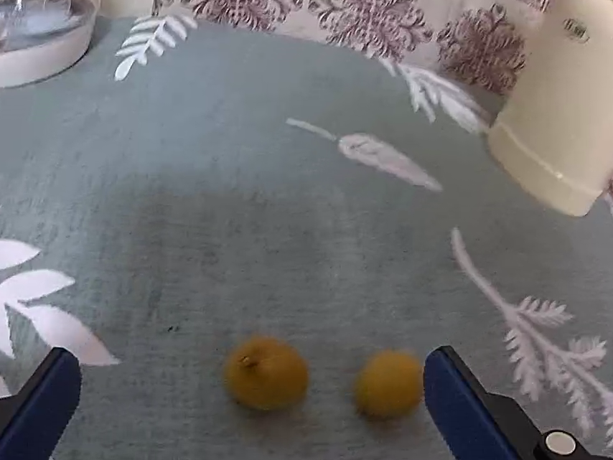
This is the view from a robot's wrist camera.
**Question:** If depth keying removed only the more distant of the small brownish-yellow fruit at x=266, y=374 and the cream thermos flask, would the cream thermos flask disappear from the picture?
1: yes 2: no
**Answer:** 1

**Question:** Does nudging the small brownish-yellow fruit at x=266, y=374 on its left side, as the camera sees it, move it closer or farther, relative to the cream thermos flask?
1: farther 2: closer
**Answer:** 2

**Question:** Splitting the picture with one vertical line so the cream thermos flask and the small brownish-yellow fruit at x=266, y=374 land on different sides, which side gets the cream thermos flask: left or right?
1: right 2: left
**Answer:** 1

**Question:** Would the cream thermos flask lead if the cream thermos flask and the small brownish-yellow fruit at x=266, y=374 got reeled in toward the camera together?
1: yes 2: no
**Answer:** 2

